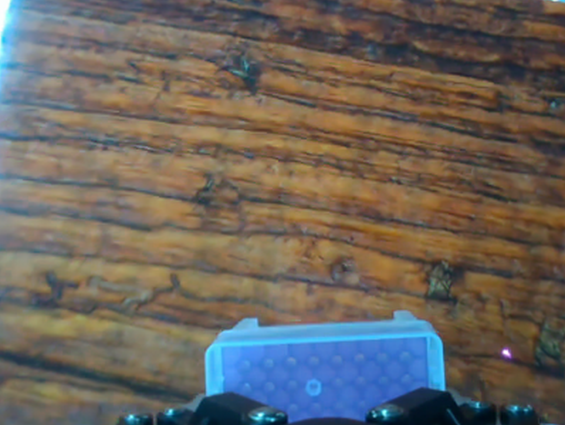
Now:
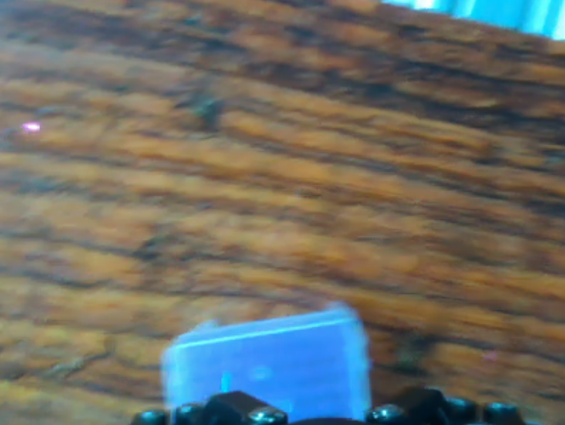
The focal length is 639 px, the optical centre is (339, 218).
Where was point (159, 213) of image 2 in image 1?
[212, 163]
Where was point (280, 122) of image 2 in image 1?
[314, 81]
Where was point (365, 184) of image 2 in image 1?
[391, 132]
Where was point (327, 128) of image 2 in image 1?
[355, 84]
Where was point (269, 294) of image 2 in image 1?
[311, 232]
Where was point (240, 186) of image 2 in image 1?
[281, 137]
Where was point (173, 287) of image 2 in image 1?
[228, 227]
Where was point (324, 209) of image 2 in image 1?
[355, 155]
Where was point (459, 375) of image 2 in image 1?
[486, 301]
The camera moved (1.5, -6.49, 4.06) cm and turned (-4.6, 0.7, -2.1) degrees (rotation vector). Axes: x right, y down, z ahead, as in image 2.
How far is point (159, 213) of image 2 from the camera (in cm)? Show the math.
Same point in image 1: (212, 163)
Lens distortion: small
Corrected for the turn = (212, 163) rotated by (4.6, -0.7, 2.1) degrees = (206, 106)
Disparity in y = 106 − 213 = -107 px
Pixels from centre = 106 − 218 = -112 px
Depth = (focal length × move down − pixels from centre × move ahead) / disparity = (639 × (-6.49) − (-112) × 4.06) / (-107) = (-4147.11 − (-454.72)) / (-107) = -3692.39 / (-107) = 34.5 cm
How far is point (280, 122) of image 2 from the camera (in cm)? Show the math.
Same point in image 1: (314, 81)
Lens distortion: small
Corrected for the turn = (314, 81) rotated by (4.6, -0.7, 2.1) degrees = (312, 25)
Disparity in y = 25 − 122 = -97 px
Pixels from centre = 25 − 218 = -193 px
Depth = (focal length × move down − pixels from centre × move ahead) / disparity = (639 × (-6.49) − (-193) × 4.06) / (-97) = (-4147.11 − (-783.58)) / (-97) = -3363.53 / (-97) = 34.7 cm
